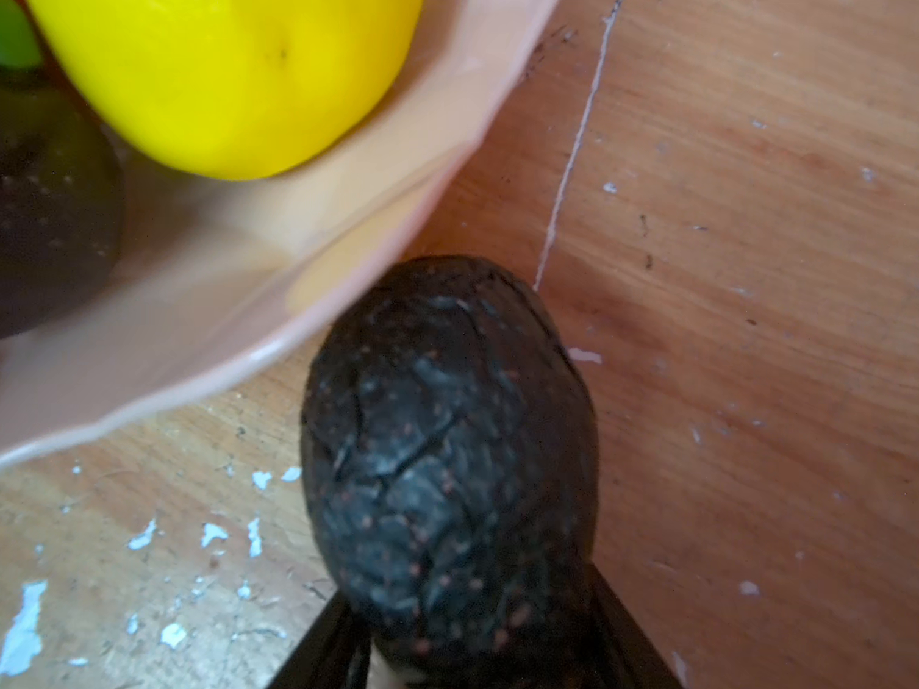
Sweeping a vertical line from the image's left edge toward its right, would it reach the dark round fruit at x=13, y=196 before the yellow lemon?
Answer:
Yes
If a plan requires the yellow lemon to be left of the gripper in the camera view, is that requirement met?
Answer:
Yes
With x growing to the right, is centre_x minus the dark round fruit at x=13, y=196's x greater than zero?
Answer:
Yes
